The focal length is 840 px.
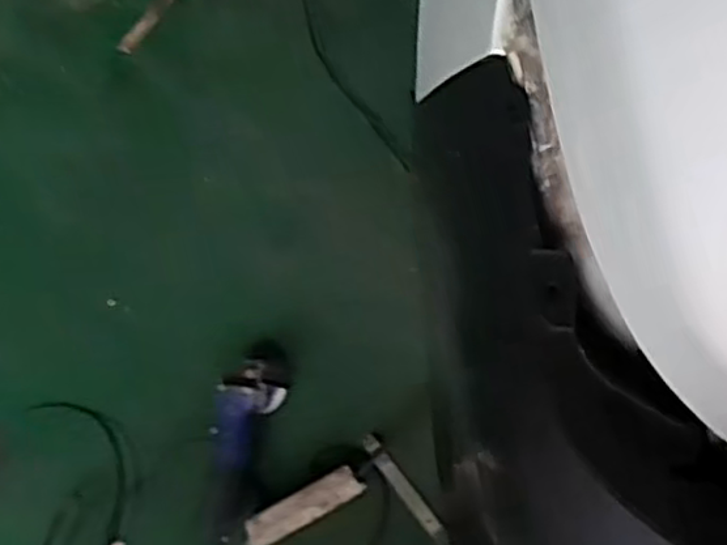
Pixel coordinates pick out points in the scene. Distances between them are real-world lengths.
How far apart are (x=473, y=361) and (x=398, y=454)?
83.9 cm

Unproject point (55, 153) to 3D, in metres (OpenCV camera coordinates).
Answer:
(-0.609, -0.241, 1.782)

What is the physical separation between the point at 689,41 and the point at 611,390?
0.213 metres

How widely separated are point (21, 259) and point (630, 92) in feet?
4.640

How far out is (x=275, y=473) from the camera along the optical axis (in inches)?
54.84

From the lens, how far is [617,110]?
1.380 feet

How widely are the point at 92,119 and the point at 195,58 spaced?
0.859 ft

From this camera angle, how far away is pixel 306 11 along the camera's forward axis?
1965mm

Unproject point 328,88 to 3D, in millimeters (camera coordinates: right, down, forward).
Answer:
(-70, -397, 1820)

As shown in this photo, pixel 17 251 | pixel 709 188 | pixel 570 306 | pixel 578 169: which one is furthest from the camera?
pixel 17 251

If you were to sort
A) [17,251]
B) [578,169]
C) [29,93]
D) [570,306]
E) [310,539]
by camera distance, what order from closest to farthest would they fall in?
[578,169] < [570,306] < [310,539] < [17,251] < [29,93]

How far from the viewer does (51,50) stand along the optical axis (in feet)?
6.309

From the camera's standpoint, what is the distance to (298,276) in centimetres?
155.1

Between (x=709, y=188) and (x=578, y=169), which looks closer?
(x=709, y=188)

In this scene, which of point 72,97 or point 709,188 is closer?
point 709,188

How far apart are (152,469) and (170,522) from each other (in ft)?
0.300

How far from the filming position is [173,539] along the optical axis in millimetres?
1456

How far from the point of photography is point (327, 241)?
1.602 metres

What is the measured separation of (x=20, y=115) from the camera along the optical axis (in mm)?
1841

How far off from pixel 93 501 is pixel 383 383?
19.22 inches

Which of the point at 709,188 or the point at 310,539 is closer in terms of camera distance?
the point at 709,188

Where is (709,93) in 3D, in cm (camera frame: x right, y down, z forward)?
(16.9, -8.8, 39.0)

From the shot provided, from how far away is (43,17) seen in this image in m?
1.946
